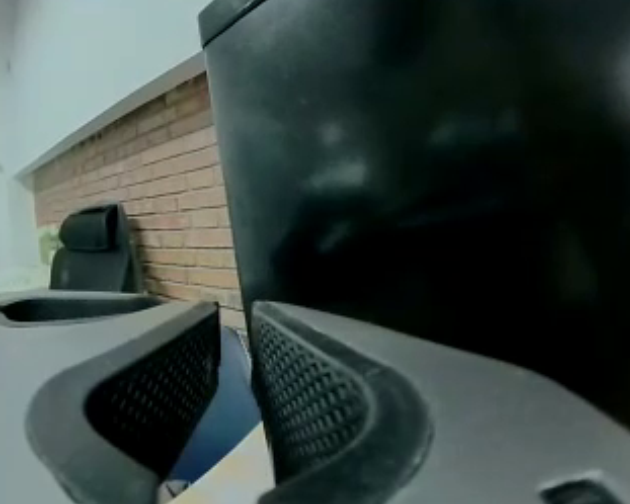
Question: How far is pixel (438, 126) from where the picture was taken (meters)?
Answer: 0.138 meters, roughly.

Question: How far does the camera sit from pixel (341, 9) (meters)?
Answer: The depth is 0.128 meters.

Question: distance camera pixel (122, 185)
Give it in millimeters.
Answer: About 1029 millimeters from the camera.

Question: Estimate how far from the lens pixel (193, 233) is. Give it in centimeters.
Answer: That's 89.8 centimeters.

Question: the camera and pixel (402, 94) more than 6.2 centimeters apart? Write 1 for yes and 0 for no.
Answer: 1

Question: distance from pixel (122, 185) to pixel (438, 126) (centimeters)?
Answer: ~121.9 centimeters

